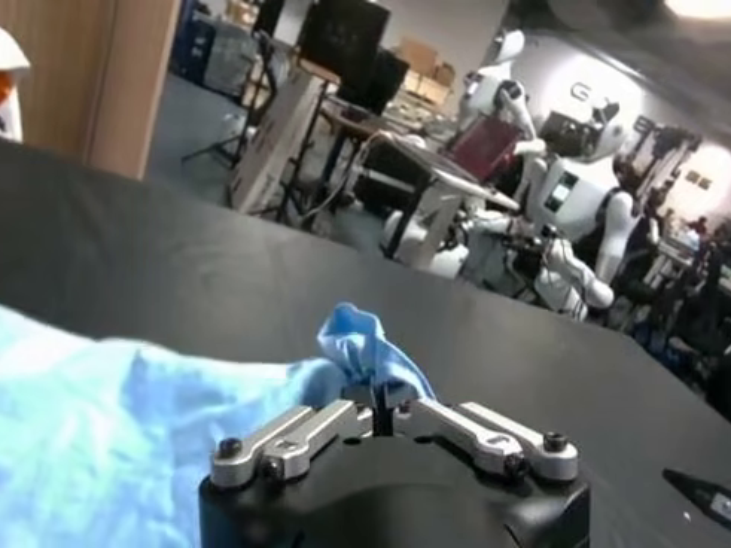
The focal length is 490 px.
### Which object has the greater depth, point (0, 389) or point (298, 359)?
1. point (298, 359) 2. point (0, 389)
1

### Does the camera see point (361, 225) at a greater distance than point (715, 148)?
1. Yes 2. No
2

### Where along the depth axis is point (600, 34), counting from the camera?
1. 369cm 2. 637cm
2

